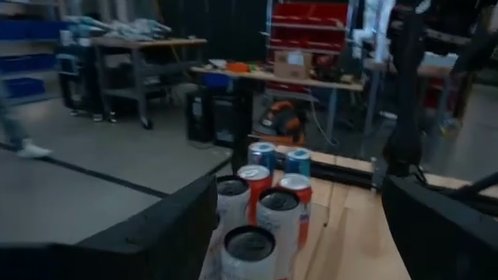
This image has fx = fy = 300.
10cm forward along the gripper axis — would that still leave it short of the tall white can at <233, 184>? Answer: yes
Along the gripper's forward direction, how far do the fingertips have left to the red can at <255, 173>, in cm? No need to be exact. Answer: 38cm
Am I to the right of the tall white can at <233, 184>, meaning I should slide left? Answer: yes
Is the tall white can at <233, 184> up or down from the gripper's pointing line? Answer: down
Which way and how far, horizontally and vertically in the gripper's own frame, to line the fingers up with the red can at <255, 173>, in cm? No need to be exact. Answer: 5cm to the left and 18cm down
